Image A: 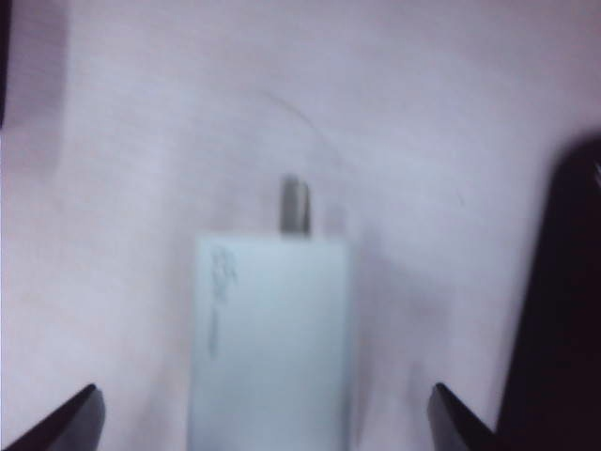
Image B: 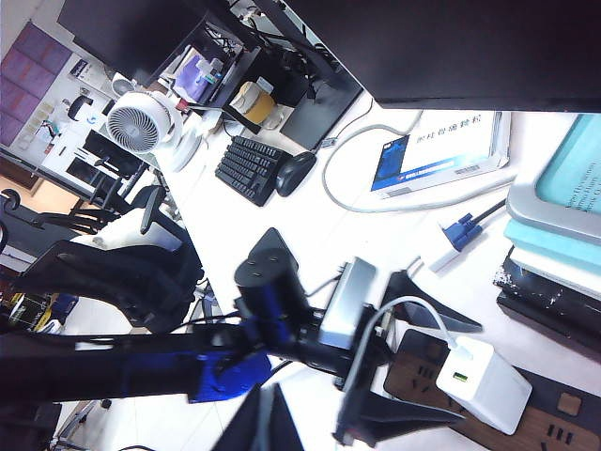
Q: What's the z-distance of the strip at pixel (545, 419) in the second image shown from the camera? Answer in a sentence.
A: That's 325 mm.
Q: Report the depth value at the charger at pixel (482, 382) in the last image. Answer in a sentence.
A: It's about 306 mm away.
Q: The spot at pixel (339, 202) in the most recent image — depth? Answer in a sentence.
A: The camera is 729 mm from the spot at pixel (339, 202) in the most recent image.
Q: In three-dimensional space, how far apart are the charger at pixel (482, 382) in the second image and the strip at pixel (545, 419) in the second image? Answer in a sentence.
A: I'd say 68 mm.
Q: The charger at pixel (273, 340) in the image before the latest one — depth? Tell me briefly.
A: 106 mm or so.
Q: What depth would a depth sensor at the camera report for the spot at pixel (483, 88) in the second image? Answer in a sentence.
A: It's roughly 296 mm from the lens.
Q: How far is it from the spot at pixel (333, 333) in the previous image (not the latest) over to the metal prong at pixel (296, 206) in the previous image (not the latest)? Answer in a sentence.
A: I get 53 mm.
